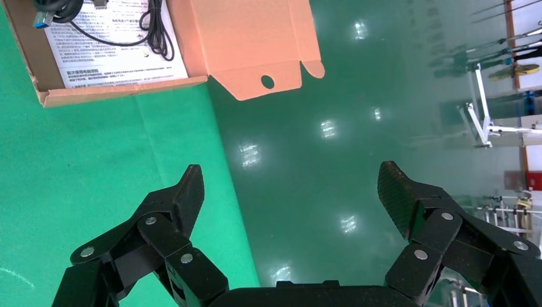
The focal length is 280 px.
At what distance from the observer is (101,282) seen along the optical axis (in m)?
0.080

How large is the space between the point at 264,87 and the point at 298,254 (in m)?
0.319

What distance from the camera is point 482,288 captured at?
94mm

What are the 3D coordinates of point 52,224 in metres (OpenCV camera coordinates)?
(-0.232, 0.072, 0.290)

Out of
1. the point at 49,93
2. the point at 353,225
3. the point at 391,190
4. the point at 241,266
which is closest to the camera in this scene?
the point at 391,190

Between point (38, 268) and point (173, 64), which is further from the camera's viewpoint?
point (173, 64)

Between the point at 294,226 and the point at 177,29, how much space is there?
1.265 ft

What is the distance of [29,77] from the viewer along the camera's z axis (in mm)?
284

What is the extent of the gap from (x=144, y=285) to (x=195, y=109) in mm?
242

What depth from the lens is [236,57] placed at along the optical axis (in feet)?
1.287

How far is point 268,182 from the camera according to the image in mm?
496

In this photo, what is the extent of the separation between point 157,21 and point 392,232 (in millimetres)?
773

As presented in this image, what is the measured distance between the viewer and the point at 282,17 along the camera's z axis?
43.8 cm

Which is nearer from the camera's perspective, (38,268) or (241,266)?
(38,268)

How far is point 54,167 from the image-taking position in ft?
0.965

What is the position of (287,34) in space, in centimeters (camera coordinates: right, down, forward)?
(2.3, -19.5, 44.6)

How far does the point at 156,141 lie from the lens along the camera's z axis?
0.367 m
